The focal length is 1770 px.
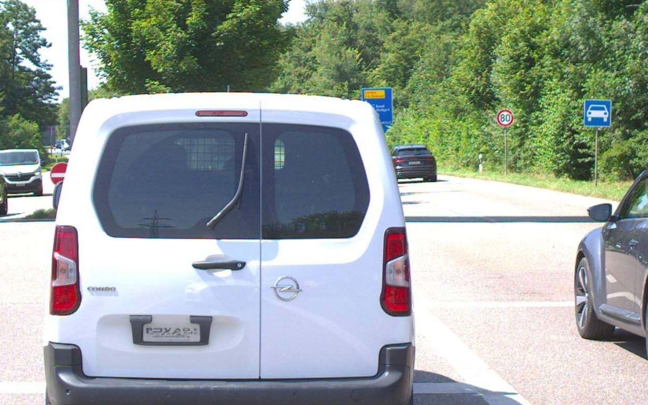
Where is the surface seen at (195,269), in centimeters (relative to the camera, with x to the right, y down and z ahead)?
(-58, 30, 795)

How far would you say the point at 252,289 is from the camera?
7920 millimetres

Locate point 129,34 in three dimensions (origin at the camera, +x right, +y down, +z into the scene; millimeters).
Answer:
(-5311, -4561, 48272)

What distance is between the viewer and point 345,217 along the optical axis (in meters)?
9.54

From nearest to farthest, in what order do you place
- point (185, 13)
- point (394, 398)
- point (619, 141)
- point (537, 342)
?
point (394, 398), point (537, 342), point (185, 13), point (619, 141)

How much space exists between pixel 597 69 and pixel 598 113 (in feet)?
13.8

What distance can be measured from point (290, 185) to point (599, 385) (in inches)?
168

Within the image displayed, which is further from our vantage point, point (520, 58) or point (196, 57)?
point (520, 58)

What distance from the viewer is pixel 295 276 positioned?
26.0 feet

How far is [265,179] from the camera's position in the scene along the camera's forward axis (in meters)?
8.00

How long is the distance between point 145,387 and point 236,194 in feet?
6.02

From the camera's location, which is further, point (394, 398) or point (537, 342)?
point (537, 342)

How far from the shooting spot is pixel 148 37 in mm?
48489

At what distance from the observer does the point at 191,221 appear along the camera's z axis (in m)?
8.09

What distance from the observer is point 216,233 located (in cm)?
796

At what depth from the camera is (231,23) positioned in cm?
4802

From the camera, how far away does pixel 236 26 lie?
155 feet

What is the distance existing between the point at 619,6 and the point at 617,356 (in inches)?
1841

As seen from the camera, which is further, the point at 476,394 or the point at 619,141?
the point at 619,141

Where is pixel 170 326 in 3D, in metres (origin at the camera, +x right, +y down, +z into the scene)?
(-0.69, 0.55, 7.95)

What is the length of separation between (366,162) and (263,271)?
0.70 metres

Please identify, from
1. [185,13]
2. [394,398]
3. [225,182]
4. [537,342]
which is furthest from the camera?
[185,13]

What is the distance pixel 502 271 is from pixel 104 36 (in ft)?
92.2
